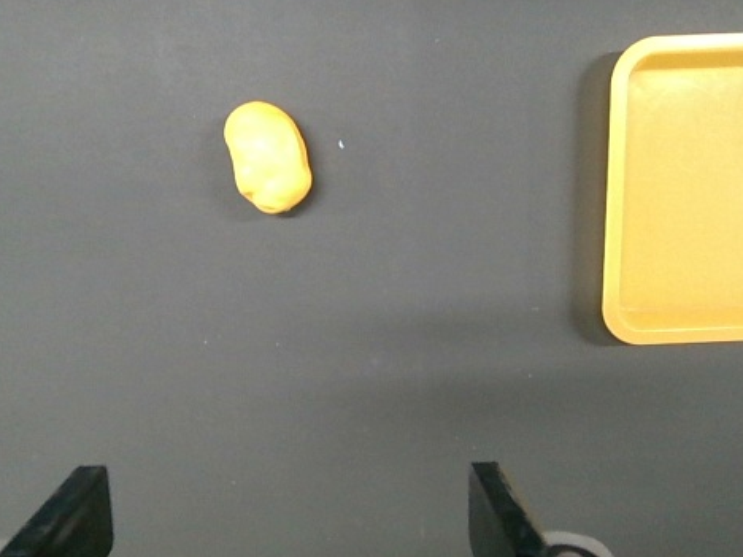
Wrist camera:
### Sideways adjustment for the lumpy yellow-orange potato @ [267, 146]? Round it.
Left by 0.04 metres

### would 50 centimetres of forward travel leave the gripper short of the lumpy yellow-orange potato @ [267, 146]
No

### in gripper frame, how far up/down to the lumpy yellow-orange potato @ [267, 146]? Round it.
Up by 0.13 metres

